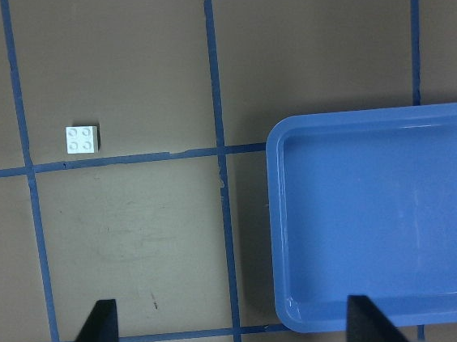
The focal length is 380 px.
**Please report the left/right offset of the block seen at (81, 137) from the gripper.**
Left 15.6 centimeters.

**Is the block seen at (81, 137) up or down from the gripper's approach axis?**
Up.

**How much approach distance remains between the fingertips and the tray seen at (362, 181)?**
Approximately 30.7 centimeters.

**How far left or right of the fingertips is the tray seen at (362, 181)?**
Right 18.5 centimeters.

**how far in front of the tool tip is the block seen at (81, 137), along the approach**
Approximately 29.7 centimeters.

